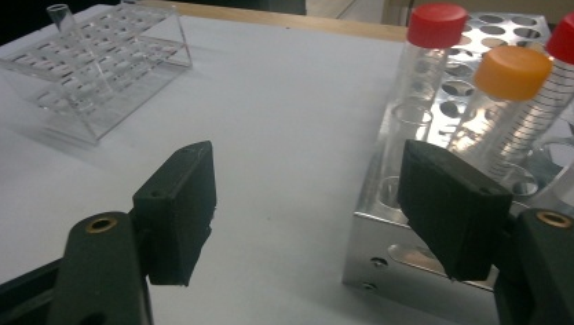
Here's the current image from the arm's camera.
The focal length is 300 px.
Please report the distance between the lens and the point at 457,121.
The point at 457,121 sits about 16.6cm away.
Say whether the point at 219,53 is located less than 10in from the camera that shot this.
no
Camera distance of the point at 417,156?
Maybe 9.1cm.
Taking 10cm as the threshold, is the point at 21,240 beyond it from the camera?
yes
